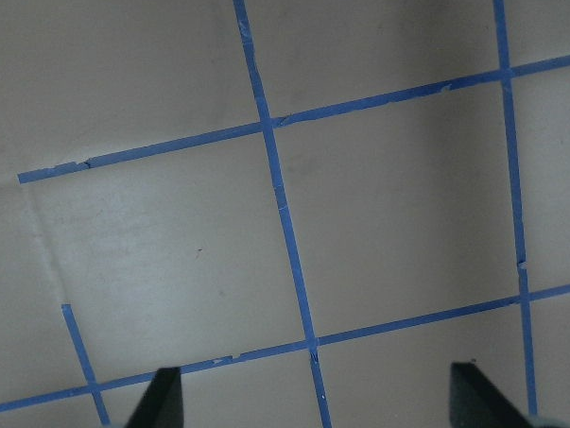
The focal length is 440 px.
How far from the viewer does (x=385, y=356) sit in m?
0.490

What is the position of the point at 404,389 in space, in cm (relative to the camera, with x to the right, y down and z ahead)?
(13.6, 20.0, 50.1)

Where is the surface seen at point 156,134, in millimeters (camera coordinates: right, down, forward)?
(-125, -77, 425)

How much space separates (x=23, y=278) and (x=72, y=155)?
141 mm

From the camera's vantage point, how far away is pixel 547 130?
1.451ft

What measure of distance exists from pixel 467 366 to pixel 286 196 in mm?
318

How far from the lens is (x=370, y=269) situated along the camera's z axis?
0.467 meters

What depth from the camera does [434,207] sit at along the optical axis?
1.492 ft

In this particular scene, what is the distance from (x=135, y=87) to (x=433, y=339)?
40.8cm

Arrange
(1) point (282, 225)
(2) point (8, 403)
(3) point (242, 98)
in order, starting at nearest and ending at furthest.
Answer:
(3) point (242, 98) < (1) point (282, 225) < (2) point (8, 403)

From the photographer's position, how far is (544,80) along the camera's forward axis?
0.431m

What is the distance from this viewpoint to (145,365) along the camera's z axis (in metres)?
0.479

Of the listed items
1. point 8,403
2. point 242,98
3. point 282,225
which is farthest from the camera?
point 8,403

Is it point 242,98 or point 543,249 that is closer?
point 242,98

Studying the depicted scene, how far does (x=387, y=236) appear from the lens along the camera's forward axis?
0.460 m

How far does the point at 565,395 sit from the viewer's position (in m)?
0.512

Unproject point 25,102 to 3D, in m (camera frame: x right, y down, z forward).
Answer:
(-0.246, -0.106, 0.413)

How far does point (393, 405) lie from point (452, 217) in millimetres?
227

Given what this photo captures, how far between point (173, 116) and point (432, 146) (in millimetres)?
256

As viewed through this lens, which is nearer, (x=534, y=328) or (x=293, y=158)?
(x=293, y=158)

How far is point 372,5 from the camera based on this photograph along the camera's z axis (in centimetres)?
40.8

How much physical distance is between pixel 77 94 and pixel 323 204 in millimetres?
260
